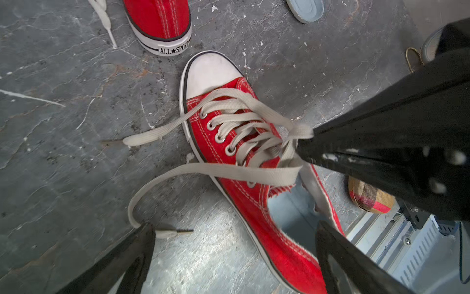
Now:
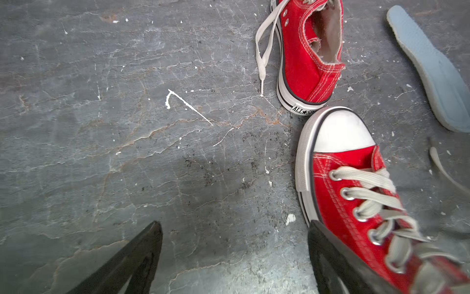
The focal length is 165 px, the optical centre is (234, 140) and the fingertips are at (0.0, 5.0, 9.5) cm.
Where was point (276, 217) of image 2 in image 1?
[176, 162]
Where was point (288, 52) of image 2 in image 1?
out of view
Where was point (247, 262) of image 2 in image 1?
[161, 211]
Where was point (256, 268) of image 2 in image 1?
[171, 211]
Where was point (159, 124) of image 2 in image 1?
out of view
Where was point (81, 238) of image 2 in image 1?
out of view
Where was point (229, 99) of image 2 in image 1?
[72, 65]
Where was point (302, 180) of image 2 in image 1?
[184, 126]
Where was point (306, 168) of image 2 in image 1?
[183, 116]
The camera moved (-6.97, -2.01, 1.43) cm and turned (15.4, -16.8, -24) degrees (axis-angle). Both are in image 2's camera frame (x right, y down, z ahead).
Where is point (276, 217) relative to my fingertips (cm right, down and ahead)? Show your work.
Same point in image 1: (176, 162)
Lens distortion: small
With the camera's turn undone = (176, 162) rotated by (-15.4, 16.8, 24) degrees = (211, 190)
Disparity in x = 211 - 276 = -65 px
Pixels from centre = 211 - 234 = -23 px
Depth = (focal length × move right - pixels from centre × move ahead) / disparity = (165 × (-6.97) - (-23) × 1.43) / (-65) = (-1150.05 - (-32.89)) / (-65) = -1117.16 / (-65) = 17.2 cm
Right of the camera ≈ 4.4 cm
Down from the camera ≈ 7.5 cm
Offset = (right, down, depth) - fingertips = (4.4, 7.5, 17.2) - (0.0, 5.0, 9.5) = (4.4, 2.5, 7.7) cm
If I closed now, would that point be between the fingertips? no
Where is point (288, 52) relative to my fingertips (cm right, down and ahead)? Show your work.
Same point in image 1: out of view, so can't triangulate
Depth by eye ≈ 19.8 cm
Right of the camera ≈ 6.4 cm
Down from the camera ≈ -9.9 cm
Offset = (right, down, depth) - fingertips = (6.4, -9.9, 19.8) - (0.0, 5.0, 9.5) = (6.4, -14.9, 10.3) cm
If I closed now, would that point be between the fingertips? no
